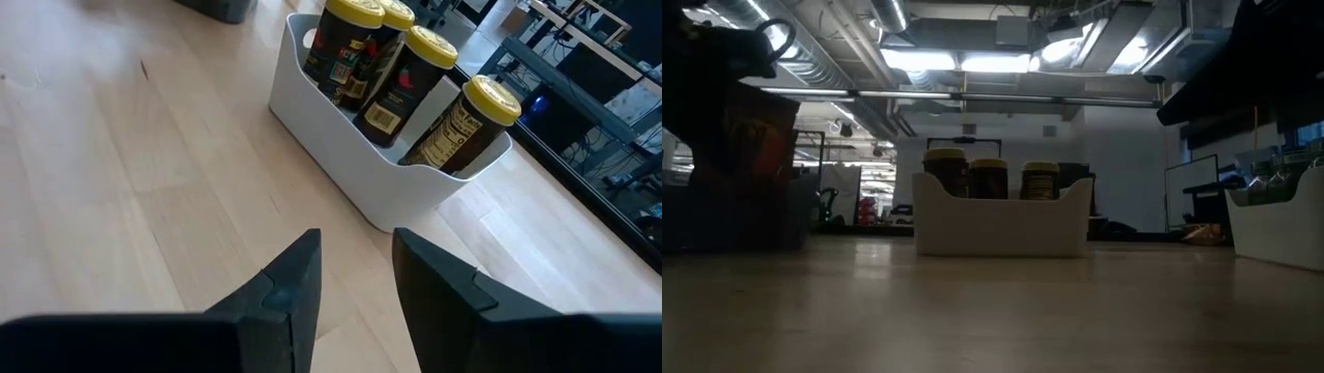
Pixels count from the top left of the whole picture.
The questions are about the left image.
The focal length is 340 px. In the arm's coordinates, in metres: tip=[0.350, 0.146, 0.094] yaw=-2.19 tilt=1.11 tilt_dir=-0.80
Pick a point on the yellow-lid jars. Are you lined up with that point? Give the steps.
Yellow-lid jars: pixel (415, 67)
Going straight down, the gripper lands at: (279, 344)
Gap right in the image ~ 0.076 m
Gap up in the image ~ 0.202 m
Image right, in the arm's axes = (cos(yaw), sin(yaw)) = (cos(-2.19), sin(-2.19)) = (-0.580, -0.814)
Image up, in the arm's axes = (-sin(yaw), cos(yaw)) = (0.814, -0.580)
Move = gap right * image right + gap up * image up = 0.076 * (-0.580, -0.814) + 0.202 * (0.814, -0.580) = (0.120, -0.179) m
Target = tip + move = (0.350, 0.146) + (0.120, -0.179) = (0.470, -0.033) m
Length of the move = sqrt(0.120**2 + (-0.179)**2) = 0.216 m
Lined up (within 0.02 m)? 0.216 >= 0.02, so no
